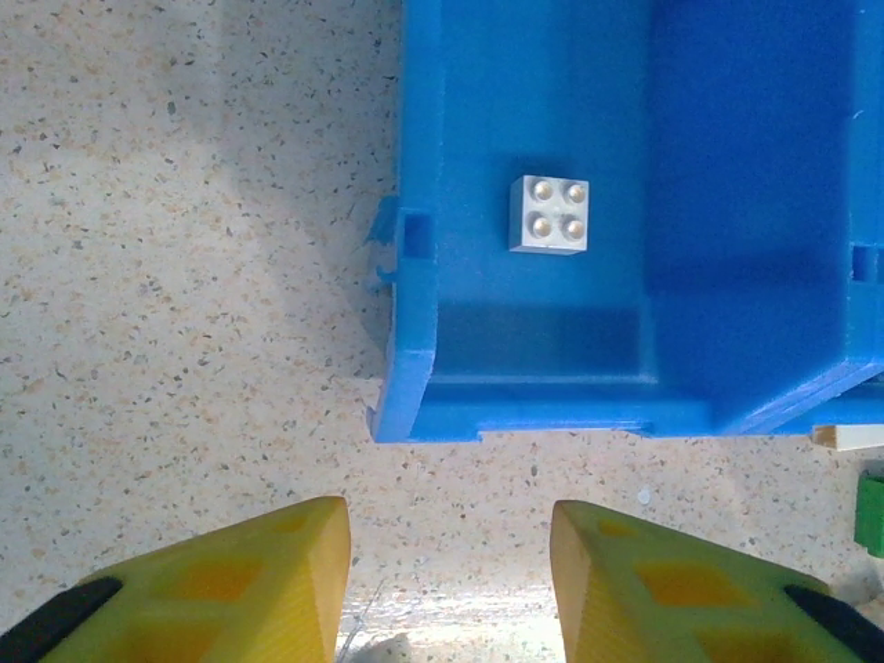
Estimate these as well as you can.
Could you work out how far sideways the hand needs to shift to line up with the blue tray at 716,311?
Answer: I'd say 0.109 m right.
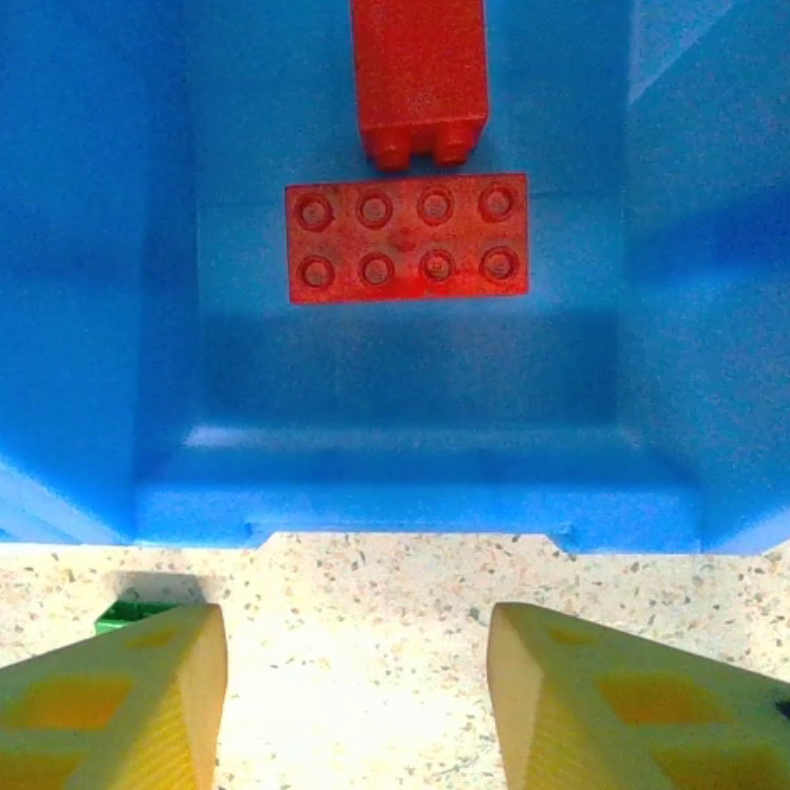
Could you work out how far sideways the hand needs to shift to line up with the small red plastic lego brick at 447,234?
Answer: I'd say 0.025 m right.
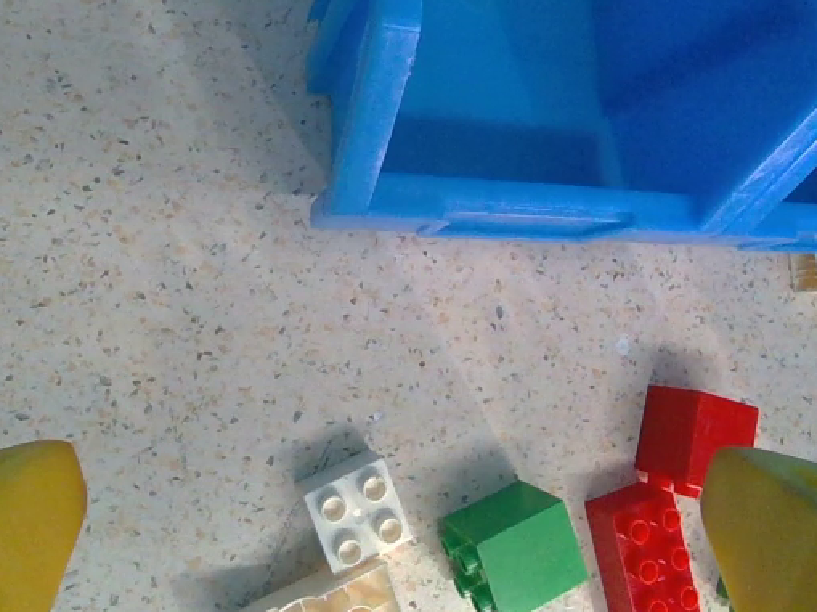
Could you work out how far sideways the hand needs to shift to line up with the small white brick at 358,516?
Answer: I'd say 0.011 m left.
